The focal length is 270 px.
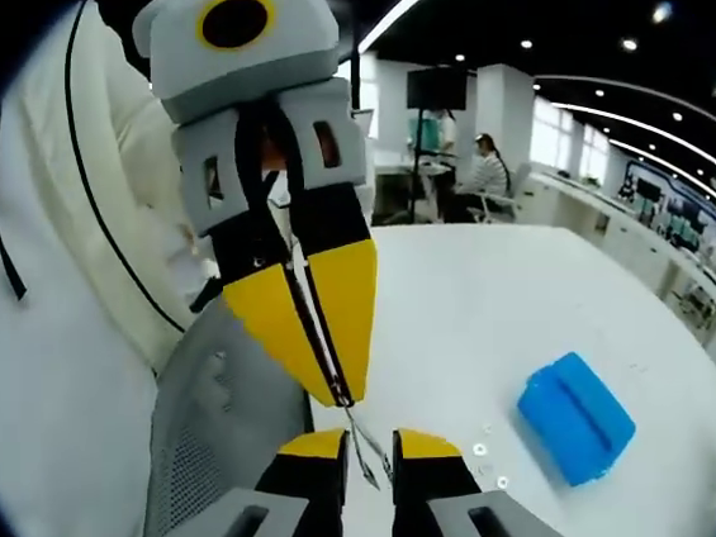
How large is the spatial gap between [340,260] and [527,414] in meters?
0.335

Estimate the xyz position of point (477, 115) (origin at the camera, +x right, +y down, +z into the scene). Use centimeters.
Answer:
(199.3, -271.6, 376.4)

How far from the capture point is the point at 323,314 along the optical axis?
93mm

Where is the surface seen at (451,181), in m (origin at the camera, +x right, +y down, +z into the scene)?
(0.945, -0.912, 2.535)

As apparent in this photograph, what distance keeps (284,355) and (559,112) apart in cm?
622.1

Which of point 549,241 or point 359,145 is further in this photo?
point 549,241

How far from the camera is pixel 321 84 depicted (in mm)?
80

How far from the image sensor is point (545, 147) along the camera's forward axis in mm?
3933

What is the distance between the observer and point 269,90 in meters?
0.078

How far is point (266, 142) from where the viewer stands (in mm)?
99

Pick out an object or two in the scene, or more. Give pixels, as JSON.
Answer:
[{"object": "thin silver metal tweezers", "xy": [366, 469]}]

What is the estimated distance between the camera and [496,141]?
3.491m

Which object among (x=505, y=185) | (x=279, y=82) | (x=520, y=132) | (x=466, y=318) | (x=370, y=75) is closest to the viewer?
(x=279, y=82)

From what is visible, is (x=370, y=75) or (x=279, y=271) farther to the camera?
(x=370, y=75)

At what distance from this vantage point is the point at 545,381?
28.8 cm

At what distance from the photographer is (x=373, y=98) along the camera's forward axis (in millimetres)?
3989

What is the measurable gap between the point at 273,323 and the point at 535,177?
380.1 centimetres

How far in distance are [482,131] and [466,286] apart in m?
4.430
